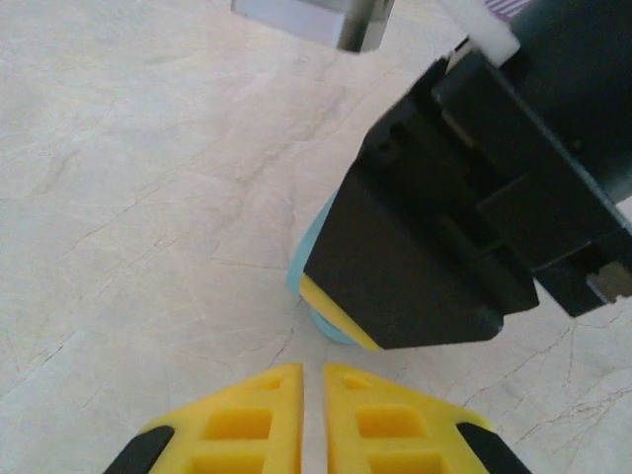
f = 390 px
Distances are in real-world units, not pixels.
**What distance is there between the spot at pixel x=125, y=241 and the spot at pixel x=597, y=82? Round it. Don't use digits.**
Twenty centimetres.

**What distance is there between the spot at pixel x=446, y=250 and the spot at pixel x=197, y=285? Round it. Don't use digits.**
Thirteen centimetres.

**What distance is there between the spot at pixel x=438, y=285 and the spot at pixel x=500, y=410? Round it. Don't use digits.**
Eleven centimetres.

